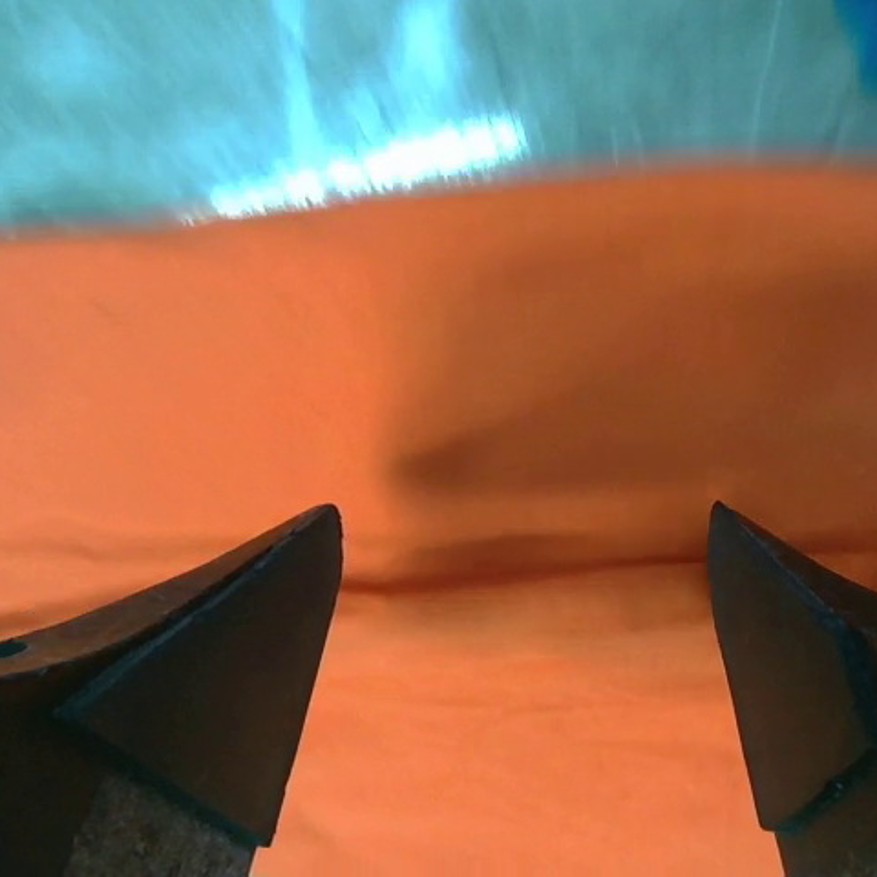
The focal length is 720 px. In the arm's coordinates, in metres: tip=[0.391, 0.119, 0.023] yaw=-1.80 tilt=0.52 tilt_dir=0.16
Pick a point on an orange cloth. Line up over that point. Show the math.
Orange cloth: at (525, 379)
Spot straight below the gripper: (535, 494)
Error right in the image ≈ -0.002 m
Error up in the image ≈ 0.027 m
Image right, in the arm's axes = (cos(yaw), sin(yaw)) = (cos(-1.80), sin(-1.80)) = (-0.227, -0.974)
Image up, in the arm's axes = (-sin(yaw), cos(yaw)) = (0.974, -0.227)
Move = error right × image right + error up × image up = -0.002 × (-0.227, -0.974) + 0.027 × (0.974, -0.227) = (0.027, -0.004) m
New position = tip + move = (0.391, 0.119) + (0.027, -0.004) = (0.418, 0.115) m
Length of the move = √(0.027² + (-0.004)²) = 0.027 m
Lined up before moving (within 0.02 m)? 0.027 ≥ 0.02, so no
